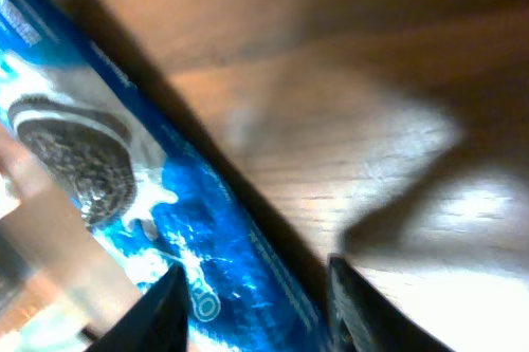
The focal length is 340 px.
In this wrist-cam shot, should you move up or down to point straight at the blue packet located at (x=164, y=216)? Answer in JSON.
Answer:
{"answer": "up"}
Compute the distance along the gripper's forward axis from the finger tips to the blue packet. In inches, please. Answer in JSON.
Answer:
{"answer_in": 0.3}
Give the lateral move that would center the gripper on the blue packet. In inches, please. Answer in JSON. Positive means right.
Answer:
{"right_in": -0.9}
